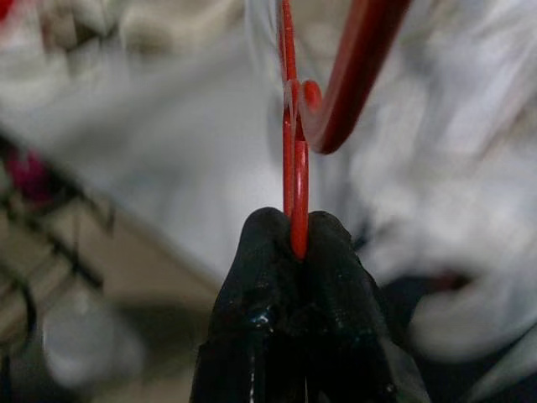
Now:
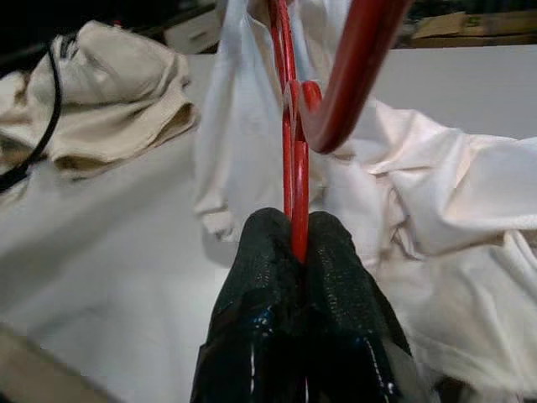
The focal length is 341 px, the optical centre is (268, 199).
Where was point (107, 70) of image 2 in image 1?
out of view
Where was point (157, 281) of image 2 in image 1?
[225, 158]
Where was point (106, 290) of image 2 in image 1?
[175, 162]
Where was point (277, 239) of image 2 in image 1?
on the gripper
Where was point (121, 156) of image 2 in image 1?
[189, 33]
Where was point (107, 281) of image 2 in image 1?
[176, 154]
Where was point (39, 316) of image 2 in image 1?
[116, 179]
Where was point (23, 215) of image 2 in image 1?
[98, 87]
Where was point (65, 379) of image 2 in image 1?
[140, 234]
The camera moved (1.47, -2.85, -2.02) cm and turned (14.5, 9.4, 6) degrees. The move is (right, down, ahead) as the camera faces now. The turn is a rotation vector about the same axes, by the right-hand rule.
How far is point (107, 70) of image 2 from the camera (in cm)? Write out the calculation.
In image 1: out of view, so can't triangulate
Depth ~ 61.3 cm
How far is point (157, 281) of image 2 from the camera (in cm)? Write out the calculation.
In image 1: (225, 158)
Lens distortion: small
Corrected for the turn = (225, 158) rotated by (-14.5, -9.4, -6) degrees = (166, 253)
Parallax in y = 253 - 281 = -28 px
Pixels from centre = 253 - 199 = 54 px
Depth = (focal length * move down - pixels from centre * move ahead) / parallax = (341 * (-2.85) - 54 * (-2.02)) / (-28) = (-971.85 - (-109.08)) / (-28) = -862.77 / (-28) = 30.8 cm
